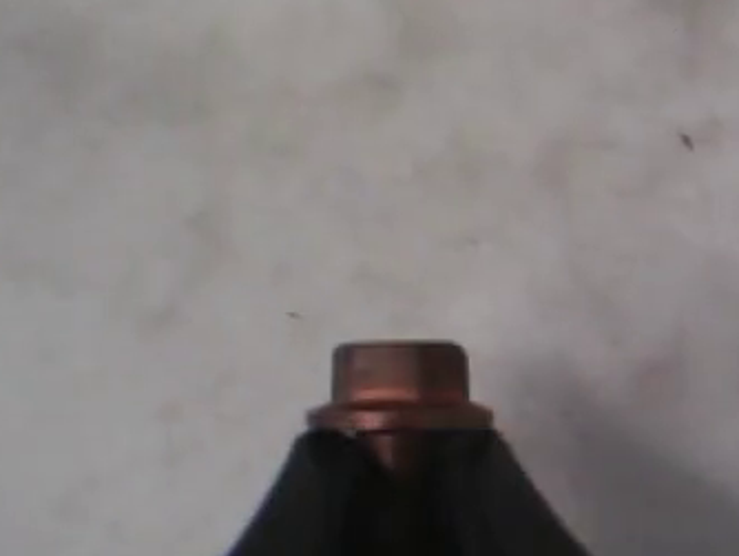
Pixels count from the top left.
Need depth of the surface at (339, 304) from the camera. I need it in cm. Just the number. 16.3
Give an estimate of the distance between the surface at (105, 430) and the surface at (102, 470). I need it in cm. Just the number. 0.6
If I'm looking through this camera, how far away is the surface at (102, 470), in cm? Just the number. 17.1
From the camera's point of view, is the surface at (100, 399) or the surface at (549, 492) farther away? surface at (100, 399)
